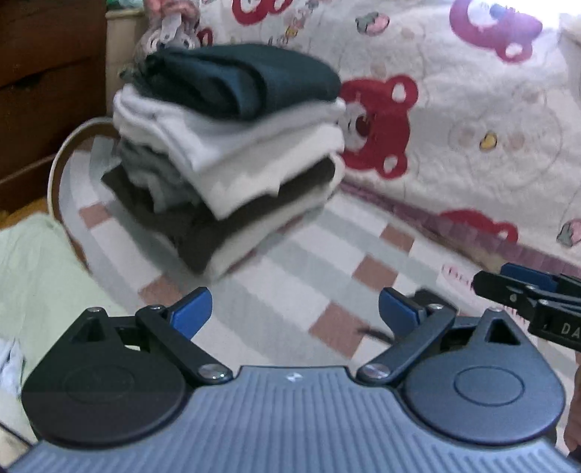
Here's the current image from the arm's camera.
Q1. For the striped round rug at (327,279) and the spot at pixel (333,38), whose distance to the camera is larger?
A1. Probably the spot at pixel (333,38).

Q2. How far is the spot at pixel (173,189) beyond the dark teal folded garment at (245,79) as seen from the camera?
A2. 6.8 centimeters behind.

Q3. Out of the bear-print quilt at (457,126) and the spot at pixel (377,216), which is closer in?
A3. It's the bear-print quilt at (457,126).

